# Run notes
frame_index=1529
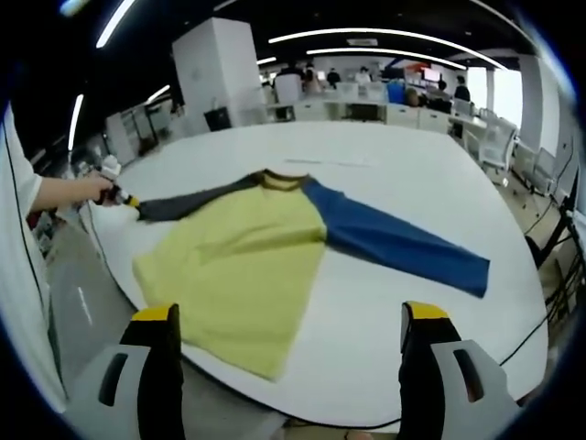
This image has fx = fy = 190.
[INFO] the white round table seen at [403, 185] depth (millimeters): 417
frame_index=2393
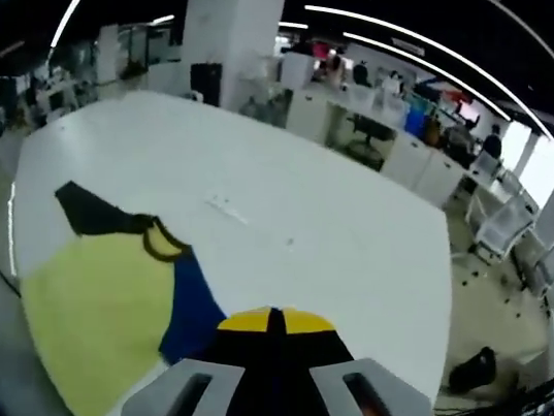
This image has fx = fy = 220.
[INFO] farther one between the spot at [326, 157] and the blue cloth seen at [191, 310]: spot at [326, 157]
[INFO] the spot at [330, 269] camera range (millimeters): 463
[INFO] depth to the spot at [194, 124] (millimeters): 945
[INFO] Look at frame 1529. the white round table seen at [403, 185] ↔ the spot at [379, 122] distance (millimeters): 2914
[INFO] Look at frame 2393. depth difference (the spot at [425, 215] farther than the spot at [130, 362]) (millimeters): 482
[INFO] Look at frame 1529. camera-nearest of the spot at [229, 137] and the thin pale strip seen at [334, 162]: thin pale strip seen at [334, 162]
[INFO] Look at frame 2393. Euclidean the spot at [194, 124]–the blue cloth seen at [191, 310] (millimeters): 879
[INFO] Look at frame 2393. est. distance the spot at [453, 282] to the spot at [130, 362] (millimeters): 2184
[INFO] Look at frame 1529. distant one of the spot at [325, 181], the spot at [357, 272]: spot at [325, 181]
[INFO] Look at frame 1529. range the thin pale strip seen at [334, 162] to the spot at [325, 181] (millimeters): 119
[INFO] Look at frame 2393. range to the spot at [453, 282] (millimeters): 1389
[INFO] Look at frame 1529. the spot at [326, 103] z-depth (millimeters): 2123
